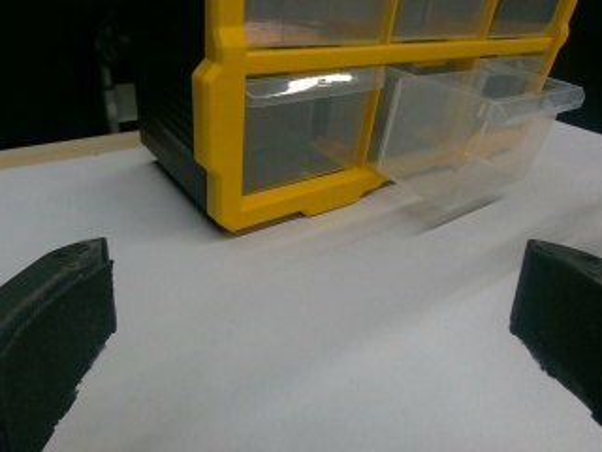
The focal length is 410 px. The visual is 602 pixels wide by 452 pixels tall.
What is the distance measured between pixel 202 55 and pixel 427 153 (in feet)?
0.54

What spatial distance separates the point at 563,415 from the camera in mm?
198

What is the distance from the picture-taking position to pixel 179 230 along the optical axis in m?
0.28

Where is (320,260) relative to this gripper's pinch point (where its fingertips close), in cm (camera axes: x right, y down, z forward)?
(1.0, 1.6, 16.2)

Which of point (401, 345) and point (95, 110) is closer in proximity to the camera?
point (401, 345)

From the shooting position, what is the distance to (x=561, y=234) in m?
0.34

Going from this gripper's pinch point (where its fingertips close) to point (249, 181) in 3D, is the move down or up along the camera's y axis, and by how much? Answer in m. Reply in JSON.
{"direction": "up", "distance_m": 0.038}

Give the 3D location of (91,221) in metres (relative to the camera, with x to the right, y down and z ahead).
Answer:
(-0.150, -0.003, 0.283)

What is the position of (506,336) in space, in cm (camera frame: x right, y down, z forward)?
(11.6, 6.2, 23.6)

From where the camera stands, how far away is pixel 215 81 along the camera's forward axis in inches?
8.56

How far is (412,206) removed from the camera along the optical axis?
13.79 inches

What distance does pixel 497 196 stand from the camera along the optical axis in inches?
14.94

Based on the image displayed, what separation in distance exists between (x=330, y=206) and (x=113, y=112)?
975 millimetres

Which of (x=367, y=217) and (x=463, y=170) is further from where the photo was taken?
(x=367, y=217)

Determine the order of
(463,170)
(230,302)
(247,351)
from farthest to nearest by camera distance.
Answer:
(463,170) → (230,302) → (247,351)

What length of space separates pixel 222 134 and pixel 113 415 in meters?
0.15

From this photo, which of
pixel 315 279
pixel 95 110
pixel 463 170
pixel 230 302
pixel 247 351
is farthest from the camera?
pixel 95 110

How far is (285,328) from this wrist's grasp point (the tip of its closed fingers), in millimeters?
119

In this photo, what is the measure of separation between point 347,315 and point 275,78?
0.480 ft

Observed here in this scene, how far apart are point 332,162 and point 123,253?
16.8 cm

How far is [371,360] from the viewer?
8.34 inches

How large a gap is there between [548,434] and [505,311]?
0.08 meters

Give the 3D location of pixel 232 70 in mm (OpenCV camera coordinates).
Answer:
(-38, -84, 220)

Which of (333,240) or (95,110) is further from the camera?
(95,110)

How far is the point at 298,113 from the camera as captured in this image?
0.923 ft

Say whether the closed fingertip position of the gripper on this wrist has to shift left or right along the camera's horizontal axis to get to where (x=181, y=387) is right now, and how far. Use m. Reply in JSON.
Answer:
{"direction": "left", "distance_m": 0.058}

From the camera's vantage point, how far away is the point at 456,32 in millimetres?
333
